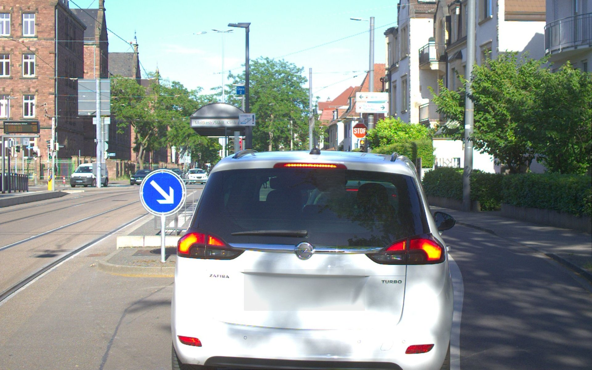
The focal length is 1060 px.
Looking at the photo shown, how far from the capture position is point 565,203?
84.7 feet

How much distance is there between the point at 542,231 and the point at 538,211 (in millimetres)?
3594

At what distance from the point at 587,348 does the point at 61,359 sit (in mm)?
4601

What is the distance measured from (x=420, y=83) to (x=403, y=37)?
8823 millimetres

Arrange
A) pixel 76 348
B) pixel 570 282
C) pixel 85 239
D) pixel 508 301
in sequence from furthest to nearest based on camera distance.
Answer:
1. pixel 85 239
2. pixel 570 282
3. pixel 508 301
4. pixel 76 348

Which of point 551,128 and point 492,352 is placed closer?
point 492,352

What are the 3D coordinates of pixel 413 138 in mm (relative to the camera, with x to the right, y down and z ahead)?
(6439, -2287, 56871)

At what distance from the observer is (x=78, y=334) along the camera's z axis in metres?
9.75

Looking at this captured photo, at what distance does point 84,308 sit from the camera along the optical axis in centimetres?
1133

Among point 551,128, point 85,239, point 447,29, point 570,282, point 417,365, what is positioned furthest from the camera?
point 447,29

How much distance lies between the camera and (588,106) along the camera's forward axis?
91.2ft

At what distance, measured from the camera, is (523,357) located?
8.89 metres

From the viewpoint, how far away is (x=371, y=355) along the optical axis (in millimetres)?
6142

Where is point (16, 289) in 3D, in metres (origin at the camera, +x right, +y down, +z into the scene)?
(-3.45, 1.33, 13.13)

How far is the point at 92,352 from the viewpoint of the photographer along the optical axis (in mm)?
8725

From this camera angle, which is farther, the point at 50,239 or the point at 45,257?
the point at 50,239

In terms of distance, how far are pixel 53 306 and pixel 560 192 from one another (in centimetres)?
1732

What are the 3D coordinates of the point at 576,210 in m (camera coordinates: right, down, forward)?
(6.64, 0.69, 24.88)

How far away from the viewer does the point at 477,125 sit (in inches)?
1360

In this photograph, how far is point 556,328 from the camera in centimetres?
1060

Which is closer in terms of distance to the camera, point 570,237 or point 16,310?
point 16,310

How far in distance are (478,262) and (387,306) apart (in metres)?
11.5

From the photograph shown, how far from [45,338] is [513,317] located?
4943 mm
